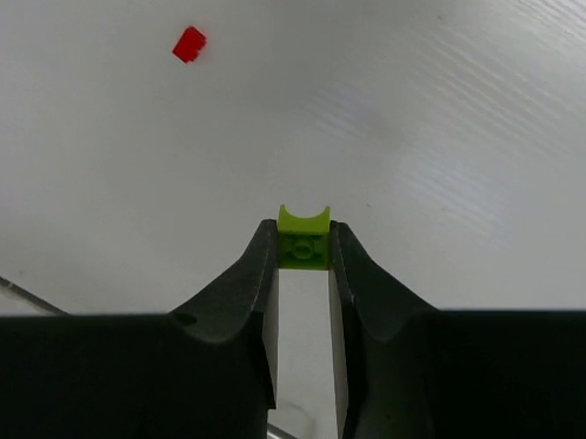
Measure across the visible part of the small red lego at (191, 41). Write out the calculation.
True span ~ 1.8 cm
Edges: (180, 59), (199, 31)
Apparent span = sqrt((199 - 180)**2 + (59 - 31)**2) = 34 px
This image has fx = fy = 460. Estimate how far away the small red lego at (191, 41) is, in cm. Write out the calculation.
Distance from the camera = focal length * true span / apparent span = 460 * 1.8 / 34 = 24.4 cm
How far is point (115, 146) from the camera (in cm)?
28.4
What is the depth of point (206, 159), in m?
0.274
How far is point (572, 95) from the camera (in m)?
0.213
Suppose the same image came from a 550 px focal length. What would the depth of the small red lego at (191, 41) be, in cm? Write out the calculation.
Distance from the camera = focal length * true span / apparent span = 550 * 1.8 / 34 = 29.1 cm
